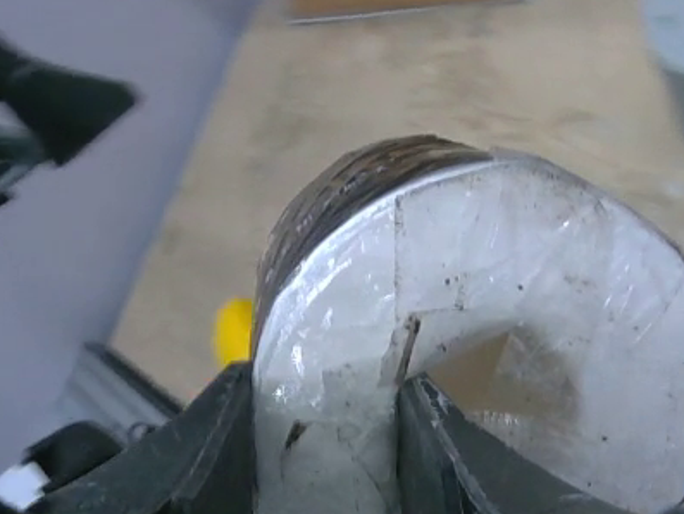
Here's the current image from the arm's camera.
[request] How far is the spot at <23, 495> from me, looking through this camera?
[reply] 0.490 m.
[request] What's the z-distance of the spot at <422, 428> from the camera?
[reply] 0.101 m.
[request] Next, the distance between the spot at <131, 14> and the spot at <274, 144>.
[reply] 0.230 m.
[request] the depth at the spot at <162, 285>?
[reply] 0.770 m.
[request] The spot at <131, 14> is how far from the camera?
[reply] 0.767 m.
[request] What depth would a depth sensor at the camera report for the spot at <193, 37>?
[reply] 0.822 m.
